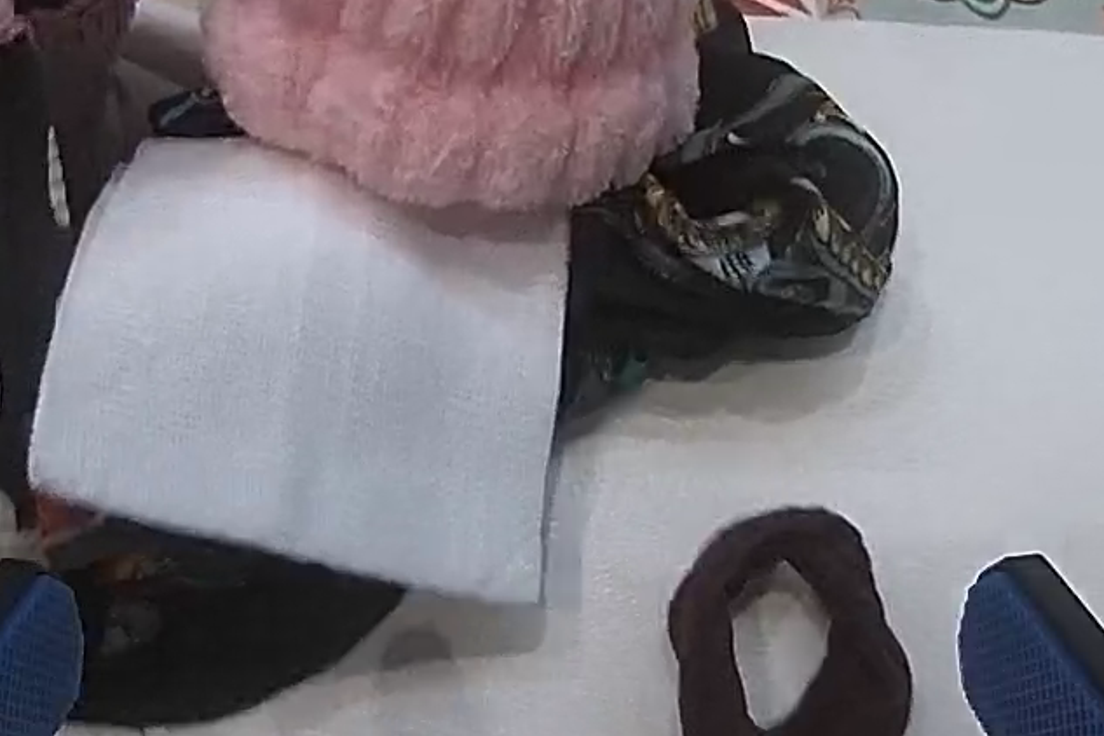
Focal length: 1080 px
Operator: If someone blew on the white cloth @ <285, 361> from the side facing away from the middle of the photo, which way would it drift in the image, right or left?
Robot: right
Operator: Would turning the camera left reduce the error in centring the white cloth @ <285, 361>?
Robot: yes
